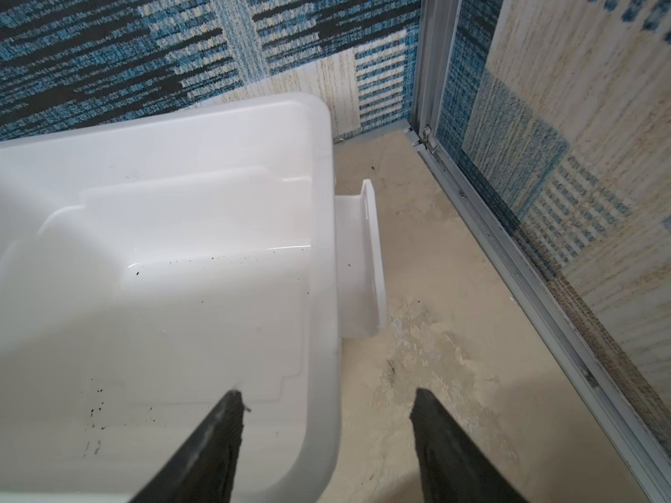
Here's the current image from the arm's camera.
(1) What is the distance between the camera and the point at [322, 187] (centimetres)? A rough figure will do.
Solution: 16
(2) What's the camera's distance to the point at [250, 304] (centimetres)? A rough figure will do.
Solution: 33
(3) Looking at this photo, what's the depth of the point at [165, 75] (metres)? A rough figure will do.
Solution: 0.32
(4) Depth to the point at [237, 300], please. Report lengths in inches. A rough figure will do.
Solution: 13
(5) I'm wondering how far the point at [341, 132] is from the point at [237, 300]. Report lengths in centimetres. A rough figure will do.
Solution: 28
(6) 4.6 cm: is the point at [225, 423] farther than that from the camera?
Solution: Yes.
